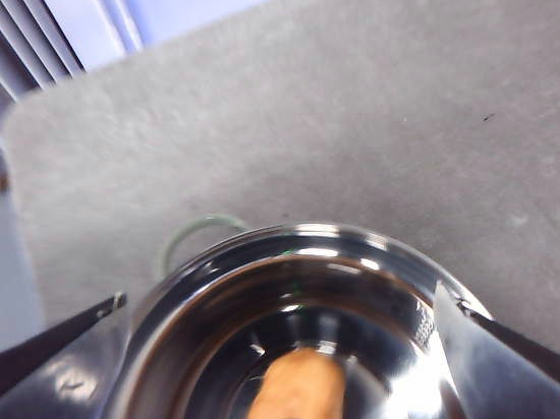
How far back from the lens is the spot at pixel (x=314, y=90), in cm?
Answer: 55.6cm.
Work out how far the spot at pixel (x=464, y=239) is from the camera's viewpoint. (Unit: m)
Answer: 0.429m.
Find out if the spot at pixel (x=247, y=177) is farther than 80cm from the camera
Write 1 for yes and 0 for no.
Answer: 0
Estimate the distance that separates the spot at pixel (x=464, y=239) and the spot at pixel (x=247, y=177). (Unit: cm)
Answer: 22.7cm.
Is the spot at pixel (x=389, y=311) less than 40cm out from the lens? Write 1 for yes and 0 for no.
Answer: 1
